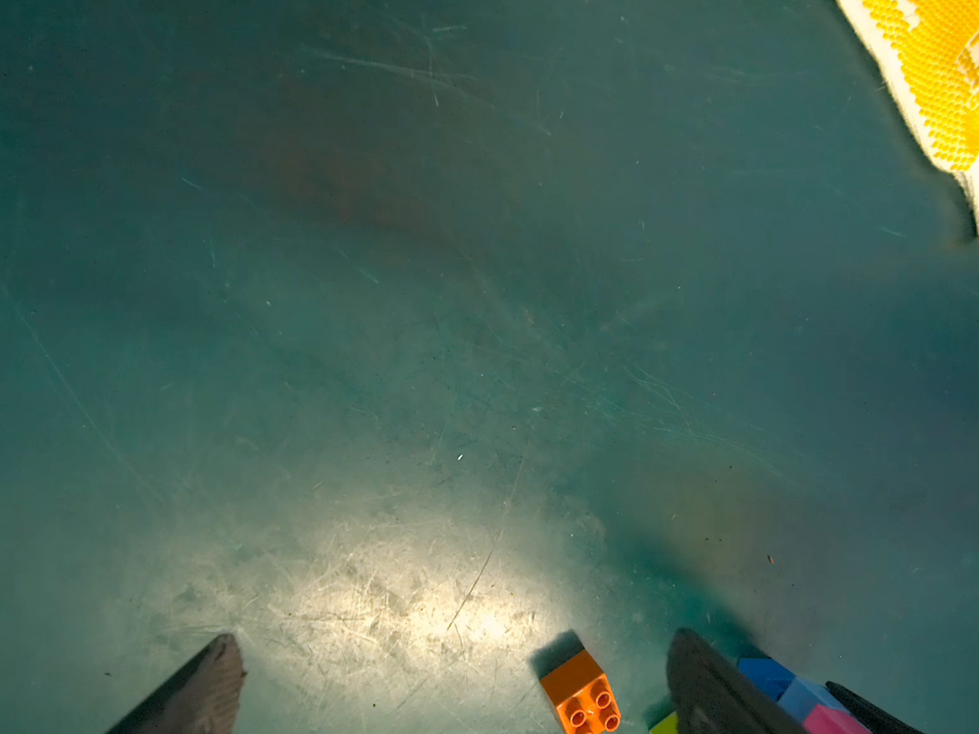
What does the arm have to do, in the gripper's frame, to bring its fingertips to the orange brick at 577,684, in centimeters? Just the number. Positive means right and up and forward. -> [6.6, -14.7, 7.3]
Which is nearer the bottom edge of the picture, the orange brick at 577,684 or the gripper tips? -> the orange brick at 577,684
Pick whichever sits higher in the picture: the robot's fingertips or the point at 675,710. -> the robot's fingertips
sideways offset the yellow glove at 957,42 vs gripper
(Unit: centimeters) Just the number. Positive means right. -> 28.1
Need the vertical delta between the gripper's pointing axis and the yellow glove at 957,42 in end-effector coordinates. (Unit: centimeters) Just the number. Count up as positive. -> 14.2
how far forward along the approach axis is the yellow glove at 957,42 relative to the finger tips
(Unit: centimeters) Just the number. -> 23.2
